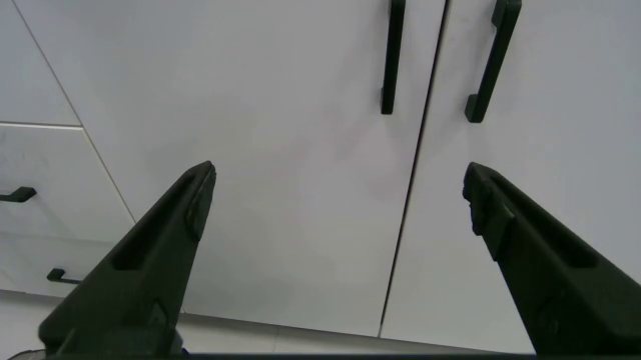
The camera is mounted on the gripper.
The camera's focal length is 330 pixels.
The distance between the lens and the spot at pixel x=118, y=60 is 0.313m.
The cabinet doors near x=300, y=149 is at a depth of 0.353m.
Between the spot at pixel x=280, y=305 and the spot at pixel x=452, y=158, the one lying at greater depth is the spot at pixel x=280, y=305.
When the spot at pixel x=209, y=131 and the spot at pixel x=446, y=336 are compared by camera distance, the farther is the spot at pixel x=446, y=336.
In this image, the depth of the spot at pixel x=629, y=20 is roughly 0.231m.
